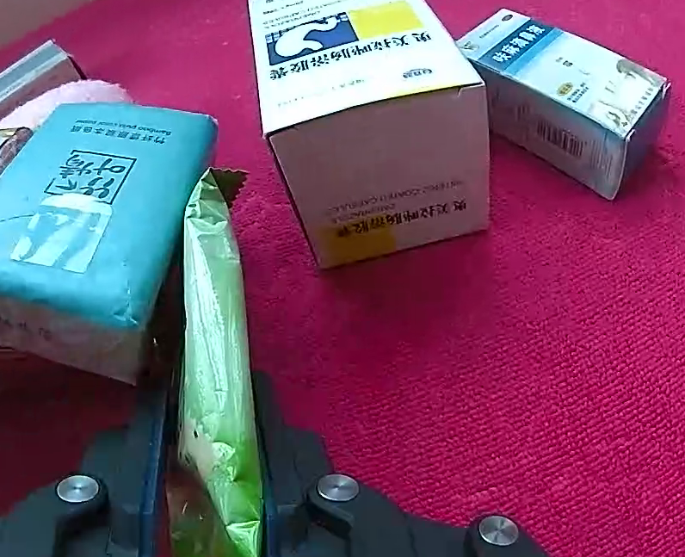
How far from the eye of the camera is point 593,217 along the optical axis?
5.87 inches

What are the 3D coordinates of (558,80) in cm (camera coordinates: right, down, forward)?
(7.0, -5.8, 14.7)

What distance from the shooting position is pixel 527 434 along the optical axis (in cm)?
11.8

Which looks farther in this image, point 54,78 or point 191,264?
point 54,78

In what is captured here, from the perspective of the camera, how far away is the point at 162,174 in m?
0.114

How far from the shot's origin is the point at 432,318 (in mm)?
140

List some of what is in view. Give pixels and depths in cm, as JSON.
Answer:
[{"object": "white-and-blue medicine box", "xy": [365, 107], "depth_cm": 11.5}, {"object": "red cloth", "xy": [636, 391], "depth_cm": 11.8}, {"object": "green snack packet", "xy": [216, 356], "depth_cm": 8.7}, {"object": "teal tissue pack", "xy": [77, 236], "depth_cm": 9.7}]

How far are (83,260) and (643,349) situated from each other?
135 mm

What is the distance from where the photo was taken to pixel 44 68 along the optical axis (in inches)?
8.69

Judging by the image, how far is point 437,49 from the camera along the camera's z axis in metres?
0.122

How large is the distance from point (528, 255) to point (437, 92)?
0.185ft

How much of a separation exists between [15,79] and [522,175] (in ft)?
0.792

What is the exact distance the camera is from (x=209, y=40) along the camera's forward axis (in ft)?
0.852

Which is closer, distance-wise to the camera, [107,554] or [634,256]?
[107,554]

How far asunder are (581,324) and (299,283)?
81mm

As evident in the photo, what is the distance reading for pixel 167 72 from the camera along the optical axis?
247 millimetres

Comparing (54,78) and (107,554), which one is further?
(54,78)

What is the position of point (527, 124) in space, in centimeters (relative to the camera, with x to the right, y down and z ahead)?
(6.1, -4.7, 15.9)
